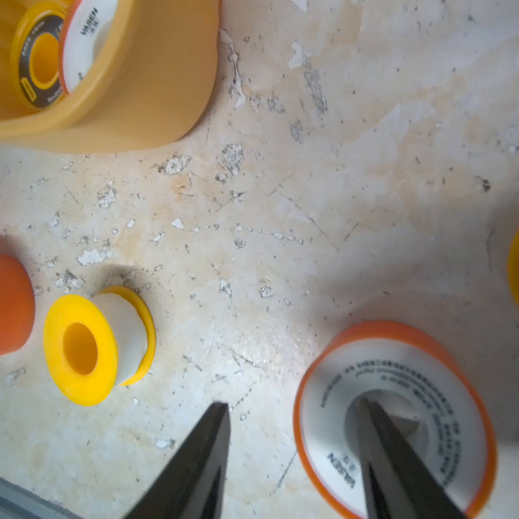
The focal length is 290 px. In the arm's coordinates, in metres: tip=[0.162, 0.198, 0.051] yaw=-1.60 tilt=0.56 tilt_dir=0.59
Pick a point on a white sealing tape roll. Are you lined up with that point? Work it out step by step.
White sealing tape roll: at (382, 363)
Going straight down, the gripper lands at: (295, 400)
Error right in the image ≈ 0.031 m
Error up in the image ≈ 0.017 m
Image right, in the arm's axes = (cos(yaw), sin(yaw)) = (cos(-1.60), sin(-1.60)) = (-0.029, -1.000)
Image up, in the arm's axes = (-sin(yaw), cos(yaw)) = (1.000, -0.029)
Move = error right * image right + error up * image up = 0.031 * (-0.029, -1.000) + 0.017 * (1.000, -0.029) = (0.016, -0.031) m
Goal = tip + move = (0.162, 0.198) + (0.016, -0.031) = (0.178, 0.167) m
Distance to move = sqrt(0.016^2 + (-0.031)^2) = 0.035 m
Lined up (within 0.02 m)? 0.035 >= 0.02, so no
